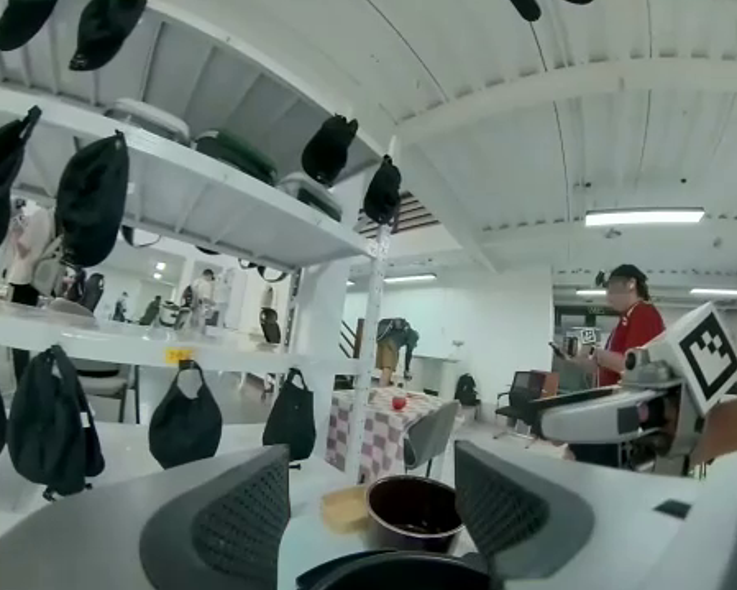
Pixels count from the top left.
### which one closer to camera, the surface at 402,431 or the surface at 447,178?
The surface at 402,431

